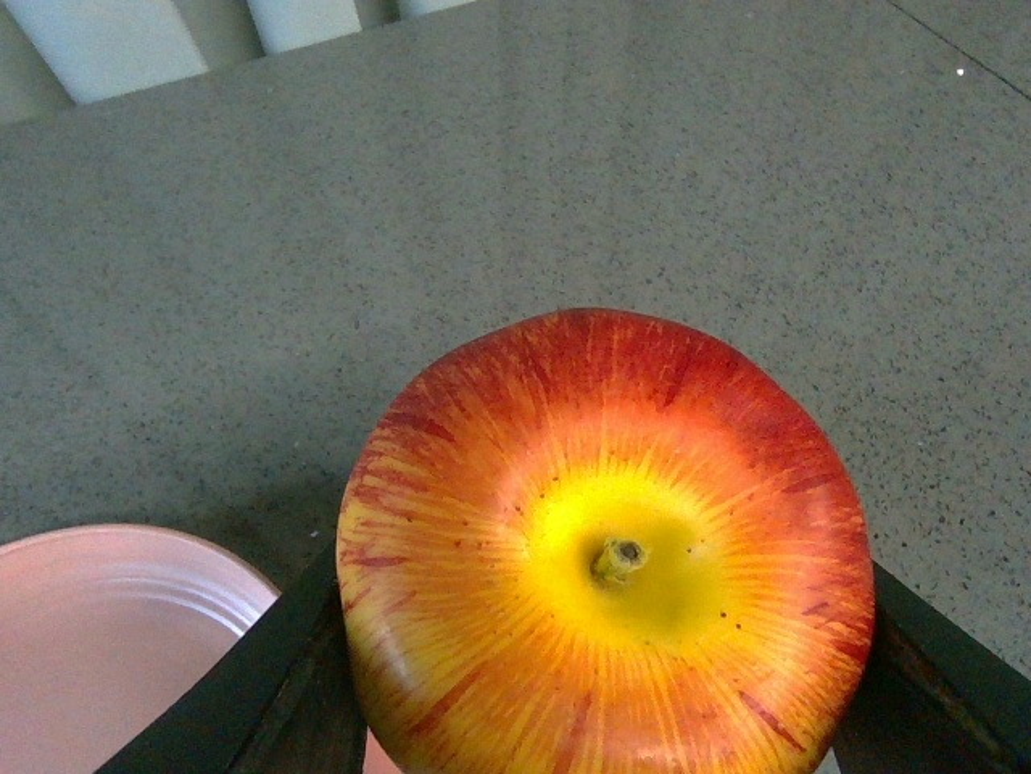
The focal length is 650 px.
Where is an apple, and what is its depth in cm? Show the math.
Position in the image: (606, 568)
Opposite edges: (337, 541), (867, 541)
Apparent span = 867 - 337 = 530 px
Physical span ≈ 6.3 cm
Distance from the camera = focal length · physical span / apparent span = 650 · 6.3 / 530 = 7.7 cm
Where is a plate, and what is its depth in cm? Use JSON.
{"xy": [120, 613], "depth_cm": 23.5}
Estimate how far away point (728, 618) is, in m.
0.070
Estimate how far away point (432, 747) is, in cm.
6.6
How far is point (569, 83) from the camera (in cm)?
42.6
